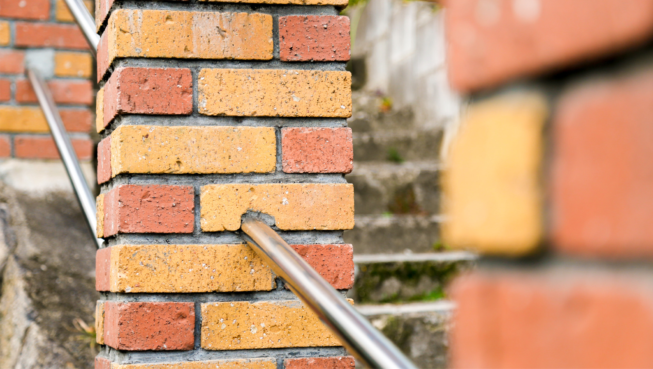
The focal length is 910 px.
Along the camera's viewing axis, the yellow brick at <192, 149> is 143 cm out.
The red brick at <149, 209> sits 141 cm from the camera.
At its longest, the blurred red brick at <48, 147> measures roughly 20 cm.
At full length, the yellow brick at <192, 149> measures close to 26 cm.
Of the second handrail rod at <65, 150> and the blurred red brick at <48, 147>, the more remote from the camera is the blurred red brick.
